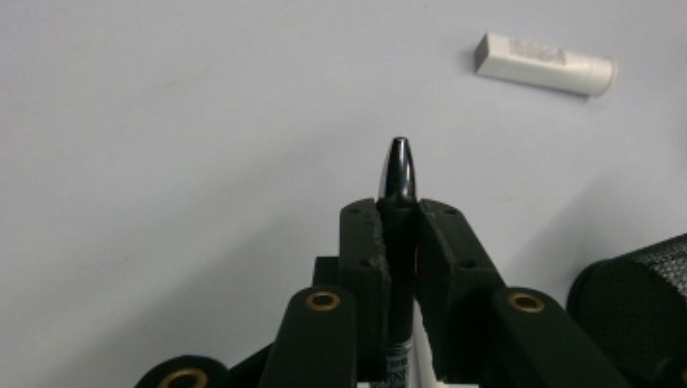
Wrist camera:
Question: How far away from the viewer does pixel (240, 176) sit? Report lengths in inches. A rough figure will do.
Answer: about 8 inches

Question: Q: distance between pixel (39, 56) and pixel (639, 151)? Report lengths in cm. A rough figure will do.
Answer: about 36 centimeters

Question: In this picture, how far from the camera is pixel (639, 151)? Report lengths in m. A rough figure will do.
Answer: about 0.28 meters

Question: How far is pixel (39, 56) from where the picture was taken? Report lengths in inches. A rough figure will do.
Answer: about 8 inches

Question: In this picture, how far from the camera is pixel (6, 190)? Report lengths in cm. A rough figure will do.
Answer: about 18 centimeters

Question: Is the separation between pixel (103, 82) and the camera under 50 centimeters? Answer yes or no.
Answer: yes

